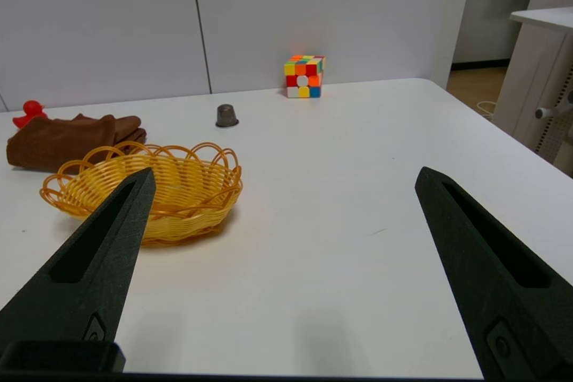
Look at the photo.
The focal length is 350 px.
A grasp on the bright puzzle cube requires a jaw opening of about 0.060 m.
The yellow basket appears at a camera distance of 0.339 m.
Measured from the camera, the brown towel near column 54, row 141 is 0.433 m away.
